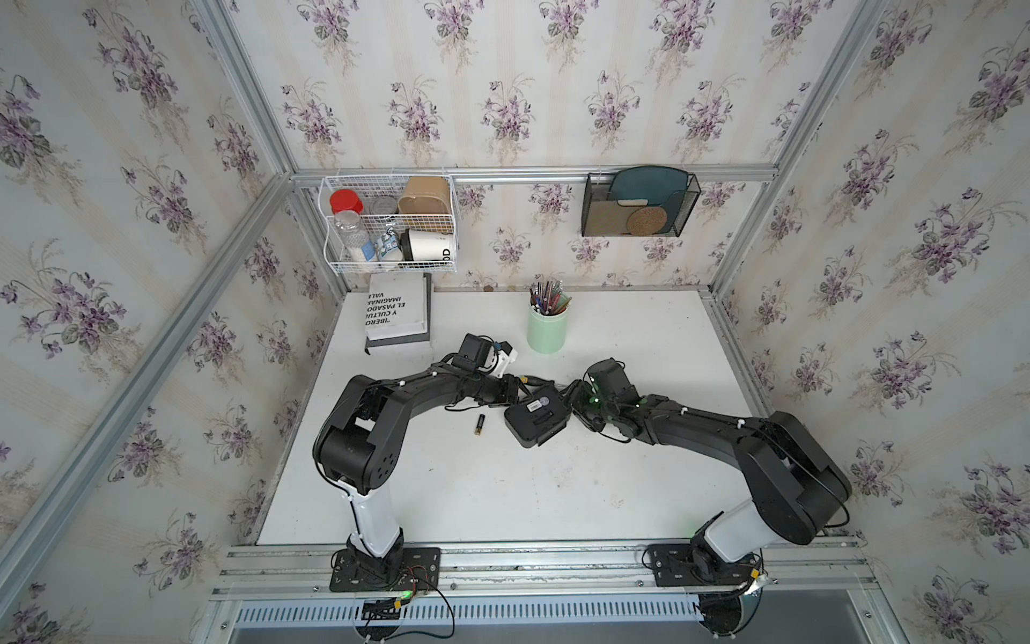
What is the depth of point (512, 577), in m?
0.742
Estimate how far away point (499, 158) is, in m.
0.970
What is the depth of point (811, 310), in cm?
90.0
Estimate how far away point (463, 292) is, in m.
1.253
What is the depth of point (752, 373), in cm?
109.2
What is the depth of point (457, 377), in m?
0.698
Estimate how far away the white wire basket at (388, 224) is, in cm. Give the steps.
True size ≈ 23.5 cm
Opposite edges: (387, 175), (388, 272)
Size in pixels = √((388 - 387)² + (272 - 175)²) = 97 px
Focal length ≈ 390 px
Depth = focal length × true size / size in pixels = 390 × 23.5 / 97 = 94.5 cm
